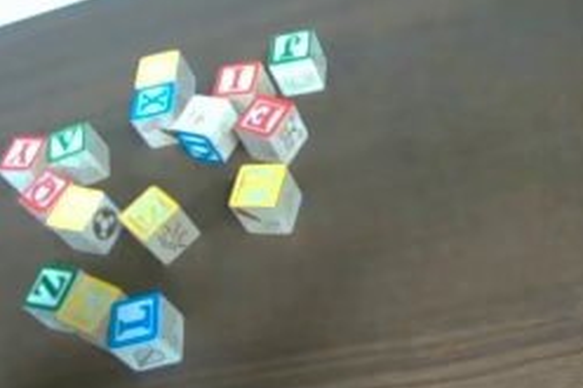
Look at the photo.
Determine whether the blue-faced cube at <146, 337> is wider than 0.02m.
yes
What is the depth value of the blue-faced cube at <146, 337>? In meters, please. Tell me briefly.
About 0.413m from the camera.
